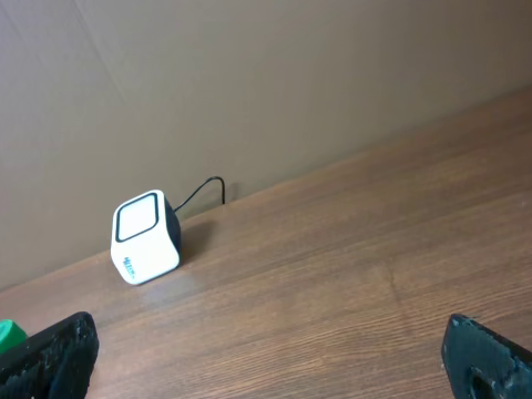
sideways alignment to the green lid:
282 mm left
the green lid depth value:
375 mm
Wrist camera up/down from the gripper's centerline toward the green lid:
down
